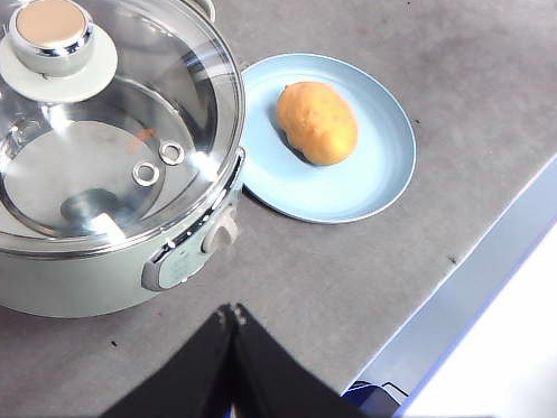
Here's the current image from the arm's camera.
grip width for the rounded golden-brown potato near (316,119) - 6.6 centimeters
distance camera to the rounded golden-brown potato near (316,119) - 47.2 centimeters
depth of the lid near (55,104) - 30.7 centimeters
